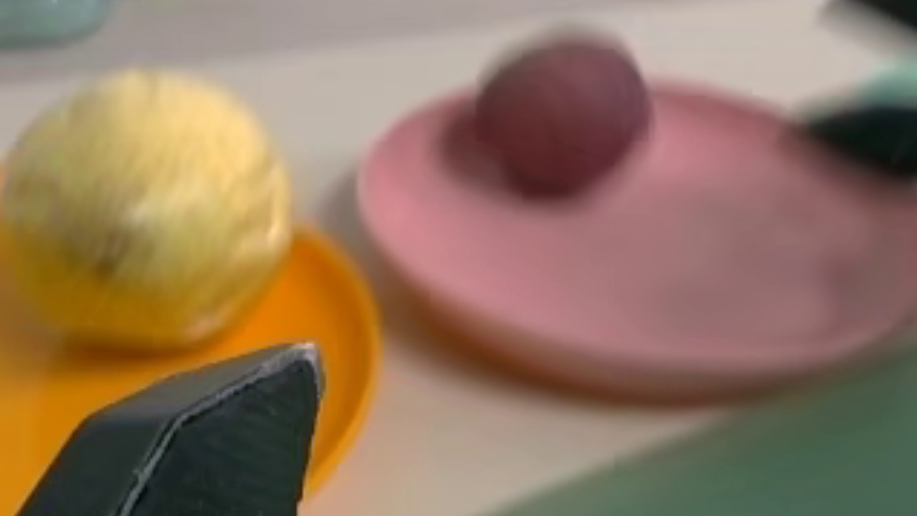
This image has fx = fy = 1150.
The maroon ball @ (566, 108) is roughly 59 mm across.
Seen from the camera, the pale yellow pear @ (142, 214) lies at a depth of 276 mm.
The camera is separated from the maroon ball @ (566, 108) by 392 mm.
